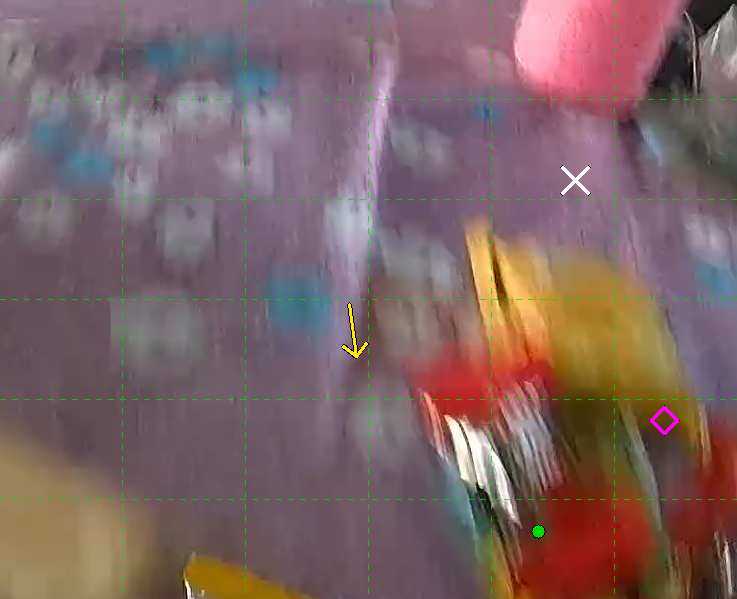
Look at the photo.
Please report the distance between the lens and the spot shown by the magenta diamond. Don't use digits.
One hundred seventy-three millimetres
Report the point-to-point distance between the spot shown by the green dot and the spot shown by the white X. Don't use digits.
One hundred seventy-three millimetres
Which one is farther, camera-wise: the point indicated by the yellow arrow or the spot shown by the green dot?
The point indicated by the yellow arrow
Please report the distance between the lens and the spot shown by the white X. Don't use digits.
Two hundred fifty-eight millimetres
